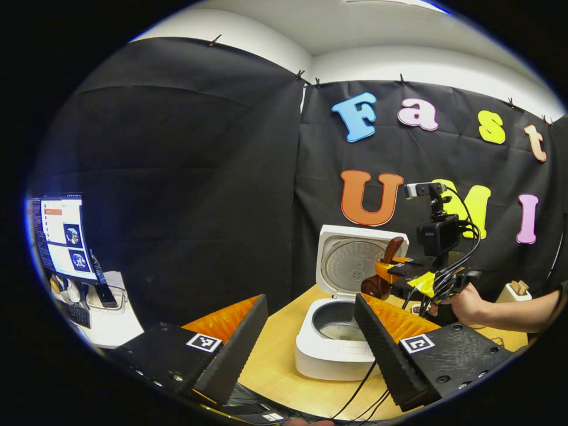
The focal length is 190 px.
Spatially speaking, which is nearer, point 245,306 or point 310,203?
point 245,306

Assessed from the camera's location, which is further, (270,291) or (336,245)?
(270,291)

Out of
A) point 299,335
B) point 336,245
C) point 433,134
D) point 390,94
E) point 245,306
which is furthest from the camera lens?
point 390,94

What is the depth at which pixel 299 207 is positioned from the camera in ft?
3.299

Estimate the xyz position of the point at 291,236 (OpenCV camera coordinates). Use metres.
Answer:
(0.038, 0.143, 1.011)

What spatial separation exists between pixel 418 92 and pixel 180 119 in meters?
1.148

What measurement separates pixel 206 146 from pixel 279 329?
761 millimetres

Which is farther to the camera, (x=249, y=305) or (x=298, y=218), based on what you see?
(x=298, y=218)

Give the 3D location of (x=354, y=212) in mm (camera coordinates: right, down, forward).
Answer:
(337, -5, 868)

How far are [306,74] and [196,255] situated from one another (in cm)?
144.7

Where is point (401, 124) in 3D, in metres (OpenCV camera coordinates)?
(0.559, -0.514, 0.712)

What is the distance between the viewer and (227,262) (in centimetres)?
77.2

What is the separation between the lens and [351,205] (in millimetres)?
875

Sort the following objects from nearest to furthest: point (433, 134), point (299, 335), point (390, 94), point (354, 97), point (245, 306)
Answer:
point (245, 306), point (299, 335), point (433, 134), point (390, 94), point (354, 97)

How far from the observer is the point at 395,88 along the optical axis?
2.269 ft

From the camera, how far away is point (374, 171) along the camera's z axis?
0.809 metres

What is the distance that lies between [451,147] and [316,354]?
102.5 cm

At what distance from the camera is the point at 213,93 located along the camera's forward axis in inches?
23.64

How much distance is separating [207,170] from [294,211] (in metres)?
0.523

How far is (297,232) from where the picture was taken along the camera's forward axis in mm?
1023

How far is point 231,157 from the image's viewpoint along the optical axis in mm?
738

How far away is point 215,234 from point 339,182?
0.648 metres

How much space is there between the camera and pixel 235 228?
2.599 ft
